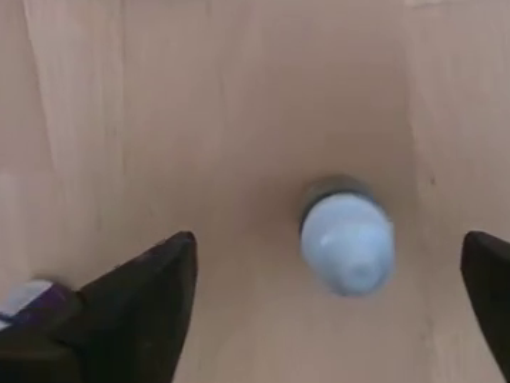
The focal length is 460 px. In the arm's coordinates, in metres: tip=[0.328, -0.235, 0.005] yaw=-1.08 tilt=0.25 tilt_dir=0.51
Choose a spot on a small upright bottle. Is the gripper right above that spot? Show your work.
Small upright bottle: at (346, 239)
Going straight down, the gripper lands at: (323, 261)
Error right in the image ≈ 0.003 m
Error up in the image ≈ 0.011 m
Image right, in the arm's axes = (cos(yaw), sin(yaw)) = (cos(-1.08), sin(-1.08)) = (0.471, -0.882)
Image up, in the arm's axes = (-sin(yaw), cos(yaw)) = (0.882, 0.471)
Move = error right * image right + error up * image up = 0.003 * (0.471, -0.882) + 0.011 * (0.882, 0.471) = (0.011, 0.003) m
Target = tip + move = (0.328, -0.235) + (0.011, 0.003) = (0.339, -0.232) m
Distance to move = sqrt(0.011^2 + 0.003^2) = 0.011 m
Lined up (within 0.02 m)? 0.011 < 0.02, so yes
